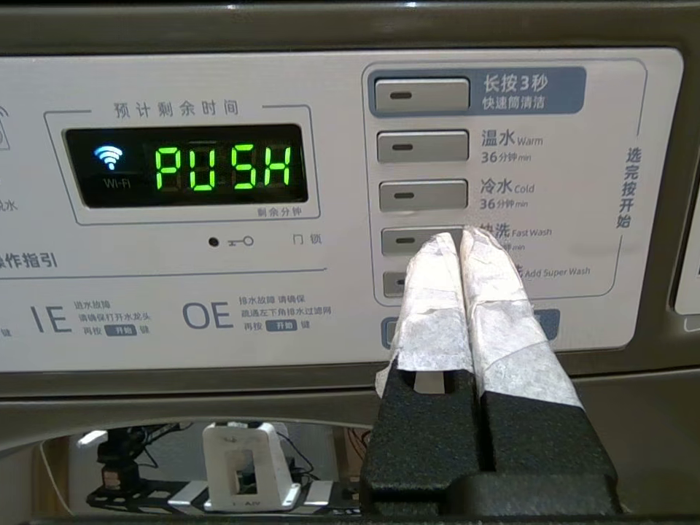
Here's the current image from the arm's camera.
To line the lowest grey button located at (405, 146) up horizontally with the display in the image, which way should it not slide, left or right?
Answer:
right
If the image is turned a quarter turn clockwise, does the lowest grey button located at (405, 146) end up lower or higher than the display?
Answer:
lower
